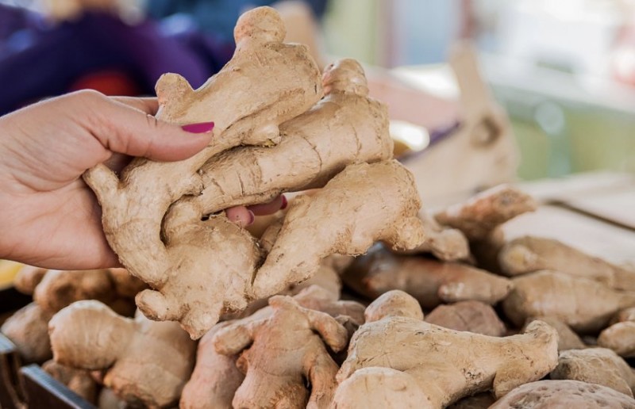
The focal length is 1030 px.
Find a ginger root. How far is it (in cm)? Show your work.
Location: (236, 121)
Edge pixels: (115, 252), (284, 28)
Size in the image = sqrt((284 - 115)**2 + (252 - 28)**2) = 281 px
True size ~ 13.5 cm
Depth = focal length * true size / size in the image = 1030 * 13.5 / 281 = 49.5 cm
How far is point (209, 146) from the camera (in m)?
0.501
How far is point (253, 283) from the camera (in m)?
0.493
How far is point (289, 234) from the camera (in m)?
0.500
